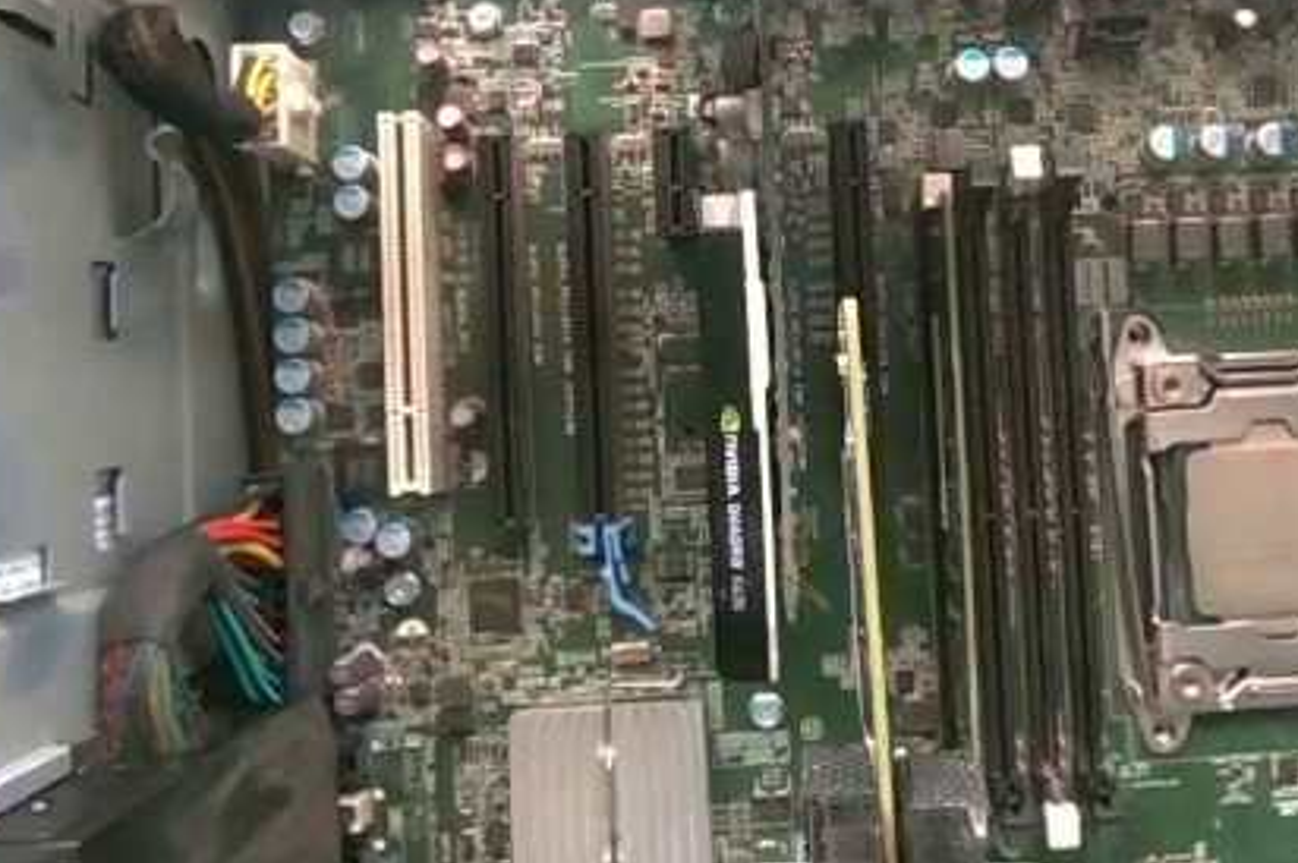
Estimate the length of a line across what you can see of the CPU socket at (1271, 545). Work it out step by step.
True size ≈ 8.3 cm
Edges: (1266, 353), (1276, 706)
Size in pixels = sqrt((1276 - 1266)^2 + (706 - 353)^2) = 353 px
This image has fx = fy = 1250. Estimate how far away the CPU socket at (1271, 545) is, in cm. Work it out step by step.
Distance = focal length * true size / size in pixels = 1250 * 8.3 / 353 = 29.4 cm
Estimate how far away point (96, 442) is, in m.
0.223
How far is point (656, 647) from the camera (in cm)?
28.9
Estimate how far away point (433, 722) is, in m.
0.286
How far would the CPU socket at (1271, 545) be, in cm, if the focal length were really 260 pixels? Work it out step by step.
Distance = focal length * true size / size in pixels = 260 * 8.3 / 353 = 6.1 cm
